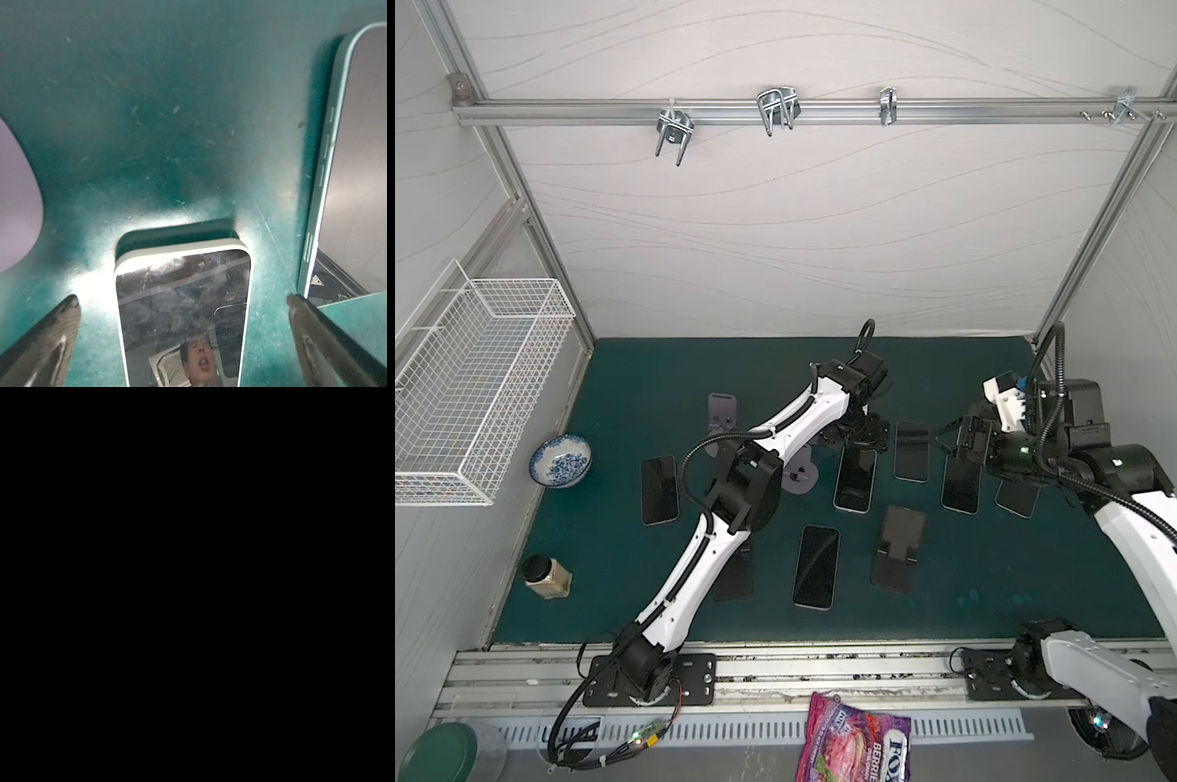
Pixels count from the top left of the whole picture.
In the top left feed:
In the wrist camera view, aligning the jaws with the phone at x=183, y=318 takes a move of 0 centimeters to the left and 3 centimeters down.
